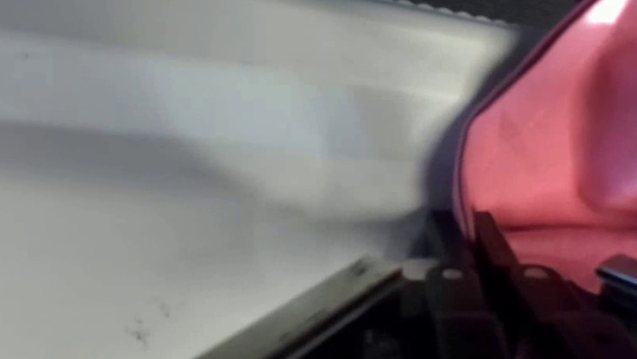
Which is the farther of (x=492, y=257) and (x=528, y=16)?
(x=528, y=16)

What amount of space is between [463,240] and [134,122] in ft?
0.286

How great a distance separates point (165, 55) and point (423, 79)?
0.220 ft

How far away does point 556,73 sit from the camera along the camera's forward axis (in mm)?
153

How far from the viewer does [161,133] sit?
14.6 centimetres

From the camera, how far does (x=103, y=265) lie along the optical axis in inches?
5.84

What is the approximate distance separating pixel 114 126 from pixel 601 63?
129 mm

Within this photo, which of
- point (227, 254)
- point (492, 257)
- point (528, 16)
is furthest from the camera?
point (528, 16)

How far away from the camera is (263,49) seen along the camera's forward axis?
147 mm

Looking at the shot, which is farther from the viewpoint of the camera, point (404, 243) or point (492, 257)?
point (404, 243)

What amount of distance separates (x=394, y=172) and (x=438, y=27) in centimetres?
4.1

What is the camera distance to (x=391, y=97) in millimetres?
157

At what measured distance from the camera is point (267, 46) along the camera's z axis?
0.483 feet

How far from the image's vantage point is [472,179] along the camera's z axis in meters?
0.158

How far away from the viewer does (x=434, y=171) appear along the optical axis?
0.538 ft

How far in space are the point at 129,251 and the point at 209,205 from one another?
0.074 ft

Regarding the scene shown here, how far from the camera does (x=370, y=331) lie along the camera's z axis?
0.380 ft

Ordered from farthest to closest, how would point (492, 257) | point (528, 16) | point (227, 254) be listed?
point (528, 16)
point (227, 254)
point (492, 257)

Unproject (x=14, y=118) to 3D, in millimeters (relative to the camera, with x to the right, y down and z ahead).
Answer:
(-69, -14, 138)

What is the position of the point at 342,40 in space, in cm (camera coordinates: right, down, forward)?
(0.6, -3.6, 15.1)

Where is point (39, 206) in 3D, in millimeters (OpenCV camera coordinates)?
(-66, 6, 143)

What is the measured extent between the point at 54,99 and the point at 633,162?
150mm

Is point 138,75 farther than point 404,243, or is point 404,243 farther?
point 404,243
